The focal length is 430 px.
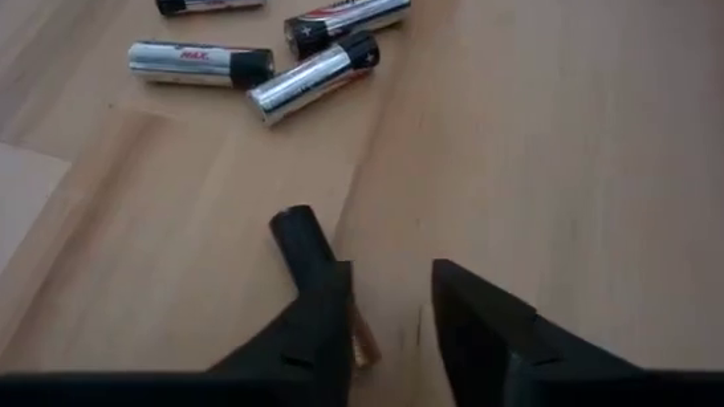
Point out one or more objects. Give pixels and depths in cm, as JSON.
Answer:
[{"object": "dark battery", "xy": [299, 230], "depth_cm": 12.6}]

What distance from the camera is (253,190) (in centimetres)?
14.1

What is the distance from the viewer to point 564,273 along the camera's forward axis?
134mm

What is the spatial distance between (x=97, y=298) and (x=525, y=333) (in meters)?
0.118

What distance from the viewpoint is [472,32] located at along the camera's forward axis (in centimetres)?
17.7

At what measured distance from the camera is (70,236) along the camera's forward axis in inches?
5.16

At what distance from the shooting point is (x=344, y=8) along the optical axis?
0.543 feet

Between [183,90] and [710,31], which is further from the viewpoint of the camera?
[710,31]

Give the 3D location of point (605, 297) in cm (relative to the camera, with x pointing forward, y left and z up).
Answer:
(13.1, -7.4, -2.9)

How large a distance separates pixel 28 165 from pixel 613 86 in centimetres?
21.5

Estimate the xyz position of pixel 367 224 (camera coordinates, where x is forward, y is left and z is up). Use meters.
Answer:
(0.138, -0.002, -0.007)

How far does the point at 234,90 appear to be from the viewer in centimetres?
15.9

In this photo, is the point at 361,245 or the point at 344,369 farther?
the point at 361,245

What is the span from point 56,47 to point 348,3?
0.381 feet

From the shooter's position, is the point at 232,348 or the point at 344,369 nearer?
the point at 344,369

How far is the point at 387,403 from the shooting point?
0.116 metres

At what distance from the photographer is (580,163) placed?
0.152 metres

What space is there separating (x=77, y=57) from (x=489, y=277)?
17.2cm
